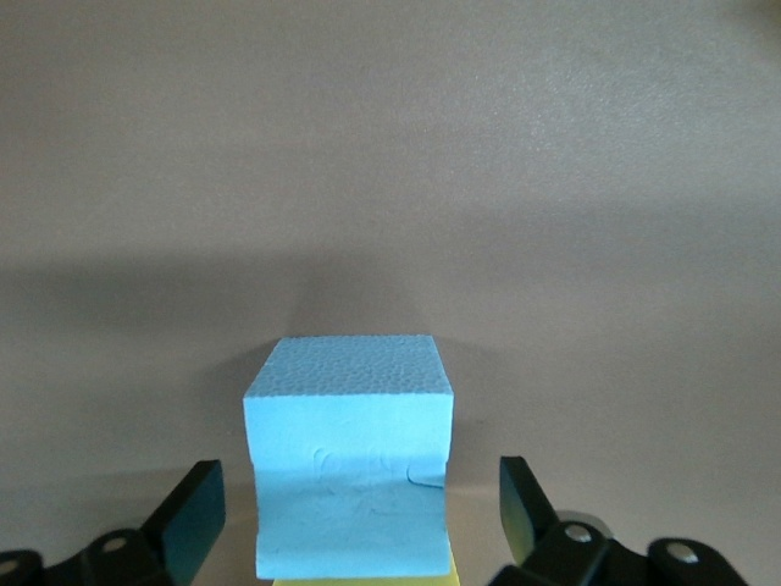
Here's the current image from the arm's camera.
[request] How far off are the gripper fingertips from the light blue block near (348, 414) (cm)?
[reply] About 4.3 centimetres
